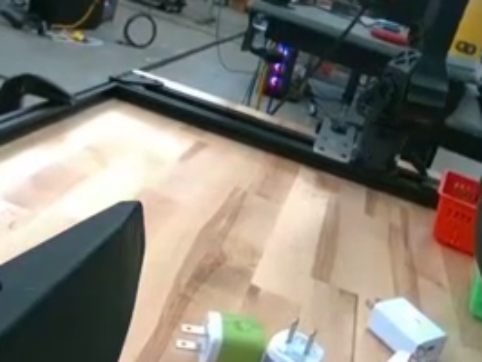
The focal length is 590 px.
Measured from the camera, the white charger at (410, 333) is 16.4 in away.
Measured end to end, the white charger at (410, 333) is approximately 2.2 in.
